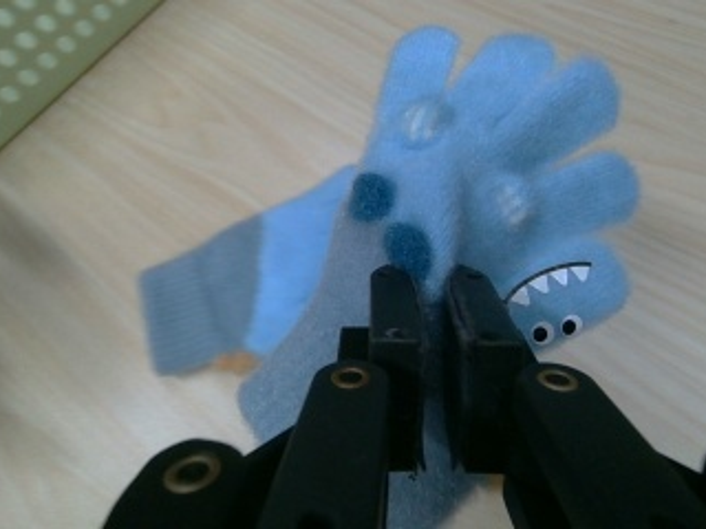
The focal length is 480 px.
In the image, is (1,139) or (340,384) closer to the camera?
(340,384)

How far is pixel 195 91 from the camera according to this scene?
0.300 m

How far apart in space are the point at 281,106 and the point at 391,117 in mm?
188

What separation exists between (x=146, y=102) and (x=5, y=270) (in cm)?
12.7

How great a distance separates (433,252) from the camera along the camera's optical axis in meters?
0.095

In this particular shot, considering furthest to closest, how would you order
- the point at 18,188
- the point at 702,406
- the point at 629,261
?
the point at 18,188 > the point at 629,261 > the point at 702,406

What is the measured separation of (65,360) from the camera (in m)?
0.249

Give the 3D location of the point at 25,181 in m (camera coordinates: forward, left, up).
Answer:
(0.300, 0.199, 0.051)

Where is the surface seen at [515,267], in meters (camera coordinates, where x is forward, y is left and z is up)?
(0.105, -0.036, -0.001)

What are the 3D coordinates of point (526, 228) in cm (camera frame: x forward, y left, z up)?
(10.1, -3.7, 0.8)

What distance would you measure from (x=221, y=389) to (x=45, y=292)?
122 mm

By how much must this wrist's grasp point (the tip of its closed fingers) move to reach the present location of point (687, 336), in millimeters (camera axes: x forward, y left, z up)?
(78, -124, -23)

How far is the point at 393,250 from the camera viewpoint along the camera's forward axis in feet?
0.327

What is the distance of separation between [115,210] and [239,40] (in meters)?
0.132

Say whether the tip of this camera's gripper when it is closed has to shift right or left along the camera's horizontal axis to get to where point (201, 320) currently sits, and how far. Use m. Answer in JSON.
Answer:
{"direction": "left", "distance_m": 0.084}

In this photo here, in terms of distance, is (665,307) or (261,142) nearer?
(665,307)

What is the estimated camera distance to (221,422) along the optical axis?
0.220 metres

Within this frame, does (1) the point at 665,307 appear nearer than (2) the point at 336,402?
No

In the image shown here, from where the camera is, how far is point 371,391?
0.065 m

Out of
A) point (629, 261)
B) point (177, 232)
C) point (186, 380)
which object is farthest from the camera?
point (177, 232)

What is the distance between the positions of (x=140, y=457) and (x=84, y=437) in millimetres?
31

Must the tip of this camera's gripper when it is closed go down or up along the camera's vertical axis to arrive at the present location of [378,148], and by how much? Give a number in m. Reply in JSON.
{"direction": "up", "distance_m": 0.033}

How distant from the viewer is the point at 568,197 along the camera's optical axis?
0.104 metres

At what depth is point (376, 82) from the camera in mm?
272

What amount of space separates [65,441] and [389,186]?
0.716 feet

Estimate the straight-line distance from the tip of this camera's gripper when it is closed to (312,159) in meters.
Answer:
0.167

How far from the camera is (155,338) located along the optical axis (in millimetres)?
226
